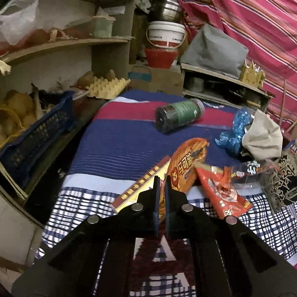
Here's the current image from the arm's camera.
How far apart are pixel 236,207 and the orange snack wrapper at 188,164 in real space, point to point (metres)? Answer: 0.087
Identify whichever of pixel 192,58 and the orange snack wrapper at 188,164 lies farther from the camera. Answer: pixel 192,58
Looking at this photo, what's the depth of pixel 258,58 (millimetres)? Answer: 836
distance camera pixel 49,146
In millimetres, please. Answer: 350
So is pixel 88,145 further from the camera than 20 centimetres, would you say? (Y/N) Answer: Y
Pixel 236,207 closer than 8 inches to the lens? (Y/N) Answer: Y
